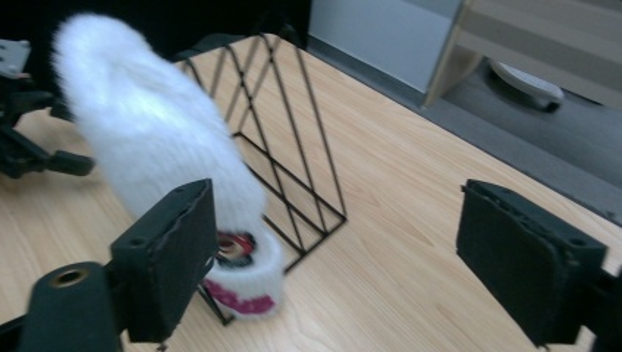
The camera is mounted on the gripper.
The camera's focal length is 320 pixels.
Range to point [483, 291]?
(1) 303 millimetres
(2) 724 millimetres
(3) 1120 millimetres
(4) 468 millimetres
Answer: 1
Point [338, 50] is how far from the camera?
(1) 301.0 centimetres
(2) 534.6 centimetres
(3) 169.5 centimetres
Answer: 3
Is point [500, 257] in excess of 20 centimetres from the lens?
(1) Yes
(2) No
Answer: 2
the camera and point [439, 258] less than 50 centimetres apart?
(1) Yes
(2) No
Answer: 1
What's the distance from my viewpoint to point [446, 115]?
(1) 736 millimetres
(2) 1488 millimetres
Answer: 2
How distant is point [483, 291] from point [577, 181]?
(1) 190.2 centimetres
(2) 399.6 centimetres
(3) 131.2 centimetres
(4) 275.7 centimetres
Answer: 3
